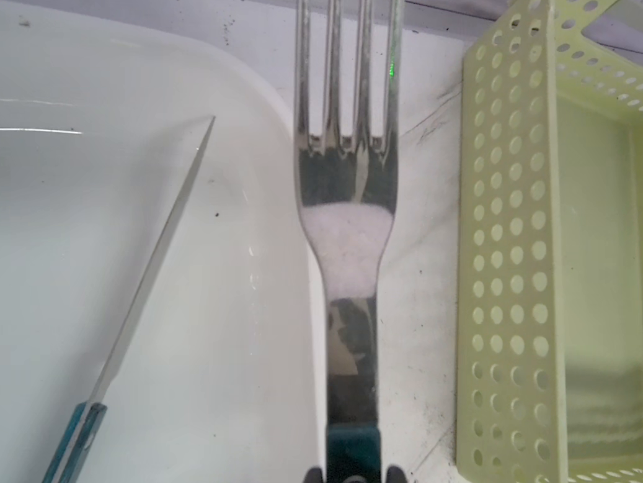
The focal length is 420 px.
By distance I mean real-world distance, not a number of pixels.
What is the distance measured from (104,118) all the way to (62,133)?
18mm

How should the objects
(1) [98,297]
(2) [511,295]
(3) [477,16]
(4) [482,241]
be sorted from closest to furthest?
(1) [98,297]
(2) [511,295]
(4) [482,241]
(3) [477,16]

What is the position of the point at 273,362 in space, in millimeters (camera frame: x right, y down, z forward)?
(-24, 58, 216)

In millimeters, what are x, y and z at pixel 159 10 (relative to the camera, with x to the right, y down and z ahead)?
(-82, -110, 227)

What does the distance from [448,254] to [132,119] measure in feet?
0.623

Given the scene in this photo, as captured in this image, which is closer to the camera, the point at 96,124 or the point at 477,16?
the point at 96,124

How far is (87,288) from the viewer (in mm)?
192

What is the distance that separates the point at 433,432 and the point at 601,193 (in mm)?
236

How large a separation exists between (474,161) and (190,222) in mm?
173

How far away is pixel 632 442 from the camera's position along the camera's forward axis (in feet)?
0.991

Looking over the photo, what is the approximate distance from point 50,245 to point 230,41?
0.132 meters

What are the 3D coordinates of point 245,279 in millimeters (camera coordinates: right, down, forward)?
(-38, 18, 218)

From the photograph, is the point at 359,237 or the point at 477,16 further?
the point at 477,16

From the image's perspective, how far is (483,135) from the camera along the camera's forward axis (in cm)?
25.5

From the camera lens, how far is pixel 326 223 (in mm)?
93

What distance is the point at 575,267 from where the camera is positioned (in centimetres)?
30.5

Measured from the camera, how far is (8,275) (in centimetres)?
18.4

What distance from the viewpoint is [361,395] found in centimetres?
8.8

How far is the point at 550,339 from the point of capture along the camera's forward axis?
18.6 cm

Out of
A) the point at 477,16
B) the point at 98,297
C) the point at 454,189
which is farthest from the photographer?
the point at 477,16

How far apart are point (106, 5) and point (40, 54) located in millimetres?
76

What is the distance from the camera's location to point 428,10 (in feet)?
1.015

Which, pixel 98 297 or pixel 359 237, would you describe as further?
pixel 98 297
